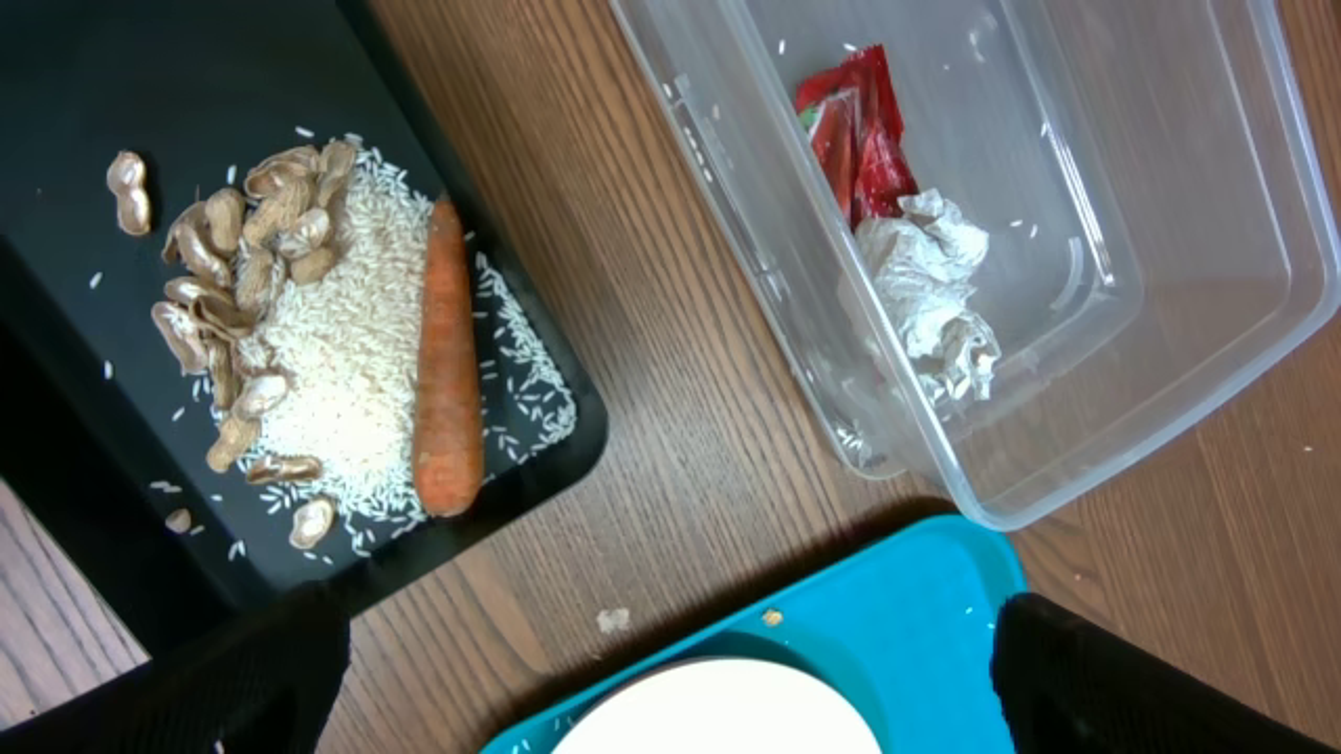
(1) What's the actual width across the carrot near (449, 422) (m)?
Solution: 0.021 meters.
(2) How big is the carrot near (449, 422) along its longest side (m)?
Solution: 0.126 meters.
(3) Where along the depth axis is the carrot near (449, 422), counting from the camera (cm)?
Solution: 26.8 centimeters.
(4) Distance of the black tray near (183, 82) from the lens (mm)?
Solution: 257 millimeters.
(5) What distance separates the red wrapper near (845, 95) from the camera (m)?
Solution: 0.287 meters.
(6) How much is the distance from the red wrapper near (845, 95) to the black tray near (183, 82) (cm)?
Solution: 26.2 centimeters.
